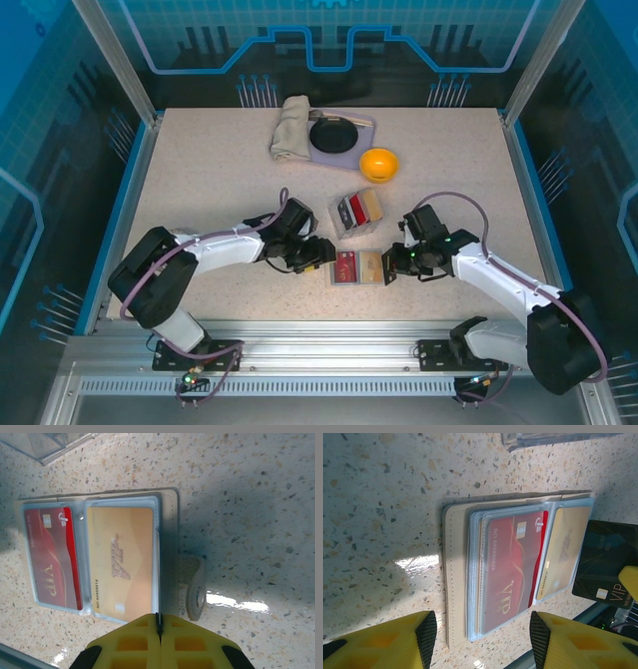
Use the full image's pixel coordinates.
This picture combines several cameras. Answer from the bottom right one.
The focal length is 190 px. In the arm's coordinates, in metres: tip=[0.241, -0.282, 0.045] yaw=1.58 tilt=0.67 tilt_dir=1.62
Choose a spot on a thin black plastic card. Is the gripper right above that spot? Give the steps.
Thin black plastic card: at (603, 561)
Going straight down, the gripper lands at: (449, 588)
Gap right in the image ≈ 0.154 m
Gap up in the image ≈ -0.020 m, after correcting for the viewing angle (in raw pixels, the point is above the landing spot)
Image right, in the arm's axes = (cos(yaw), sin(yaw)) = (cos(1.58), sin(1.58)) = (-0.009, 1.000)
Image up, in the arm's axes = (-sin(yaw), cos(yaw)) = (-1.000, -0.009)
Move = gap right × image right + gap up × image up = 0.154 × (-0.009, 1.000) + (-0.020) × (-1.000, -0.009) = (0.019, 0.154) m
Target = tip + move = (0.241, -0.282) + (0.019, 0.154) = (0.260, -0.128) m
Distance to move = √(0.019² + 0.154²) = 0.155 m
Lined up (within 0.02 m)? 0.155 ≥ 0.02, so no
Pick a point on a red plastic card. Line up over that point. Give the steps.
Red plastic card: at (512, 563)
Going straight down, the gripper lands at: (449, 588)
Gap right in the image ≈ 0.044 m
Gap up in the image ≈ 0.008 m
Image right, in the arm's axes = (cos(yaw), sin(yaw)) = (cos(1.58), sin(1.58)) = (-0.009, 1.000)
Image up, in the arm's axes = (-sin(yaw), cos(yaw)) = (-1.000, -0.009)
Move = gap right × image right + gap up × image up = 0.044 × (-0.009, 1.000) + 0.008 × (-1.000, -0.009) = (-0.008, 0.044) m
Target = tip + move = (0.241, -0.282) + (-0.008, 0.044) = (0.233, -0.238) m
Distance to move = √((-0.008)² + 0.044²) = 0.045 m
Lined up to begin with (within 0.02 m)? 0.045 ≥ 0.02, so no
